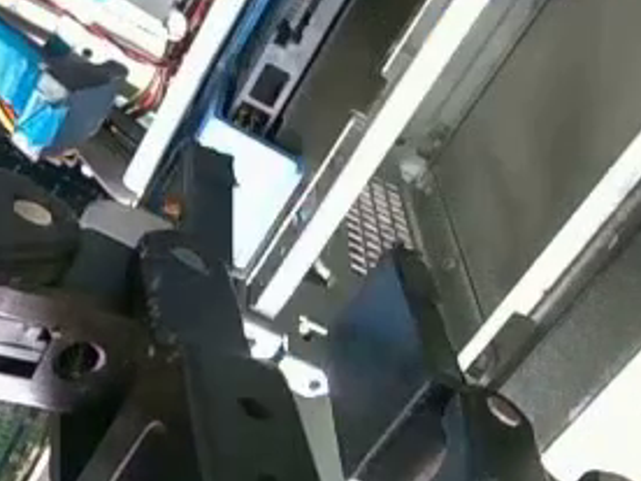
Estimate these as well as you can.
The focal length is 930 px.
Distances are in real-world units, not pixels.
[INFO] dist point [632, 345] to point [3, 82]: 12.9 centimeters
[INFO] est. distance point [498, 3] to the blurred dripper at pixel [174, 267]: no blurred dripper visible
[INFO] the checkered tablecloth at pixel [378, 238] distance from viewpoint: no checkered tablecloth in this image
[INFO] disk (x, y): [293, 5]
